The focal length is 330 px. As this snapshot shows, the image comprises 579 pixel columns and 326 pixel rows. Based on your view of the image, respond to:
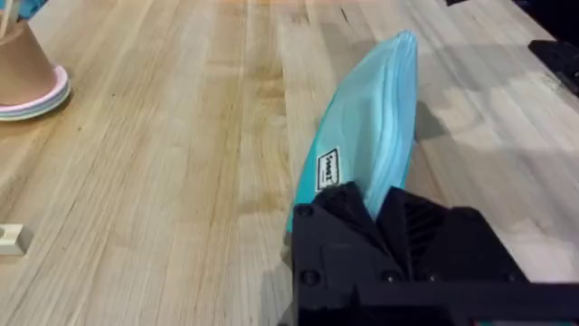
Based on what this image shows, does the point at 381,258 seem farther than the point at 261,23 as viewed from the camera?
No

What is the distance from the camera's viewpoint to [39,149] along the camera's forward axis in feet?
0.923

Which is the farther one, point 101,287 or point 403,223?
point 101,287

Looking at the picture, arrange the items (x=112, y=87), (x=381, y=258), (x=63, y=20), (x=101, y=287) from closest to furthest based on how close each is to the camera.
(x=381, y=258), (x=101, y=287), (x=112, y=87), (x=63, y=20)

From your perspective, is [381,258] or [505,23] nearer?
[381,258]

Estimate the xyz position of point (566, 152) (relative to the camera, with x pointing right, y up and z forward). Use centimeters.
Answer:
(29.7, 1.4, 35.0)

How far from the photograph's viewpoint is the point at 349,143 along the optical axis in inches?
7.98

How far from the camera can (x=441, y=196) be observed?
292 millimetres

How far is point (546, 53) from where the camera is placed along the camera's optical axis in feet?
1.565

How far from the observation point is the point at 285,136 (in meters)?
0.322

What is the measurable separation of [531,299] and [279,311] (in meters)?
0.149

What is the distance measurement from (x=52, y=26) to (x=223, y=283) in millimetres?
398

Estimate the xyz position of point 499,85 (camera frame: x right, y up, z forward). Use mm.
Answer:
(273, 103, 423)

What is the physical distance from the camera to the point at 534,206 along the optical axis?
29.6cm

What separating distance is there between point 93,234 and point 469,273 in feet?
0.775

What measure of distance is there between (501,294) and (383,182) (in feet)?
0.270

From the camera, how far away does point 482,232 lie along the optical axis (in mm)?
146

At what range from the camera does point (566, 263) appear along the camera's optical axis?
26.1 cm

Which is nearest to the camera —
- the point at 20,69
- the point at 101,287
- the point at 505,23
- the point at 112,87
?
the point at 101,287

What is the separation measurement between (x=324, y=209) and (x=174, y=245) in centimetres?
12.9

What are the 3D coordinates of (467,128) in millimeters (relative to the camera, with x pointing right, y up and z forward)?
(197, 41, 359)

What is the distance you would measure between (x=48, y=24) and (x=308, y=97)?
0.338 meters

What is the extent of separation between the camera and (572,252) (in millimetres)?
268
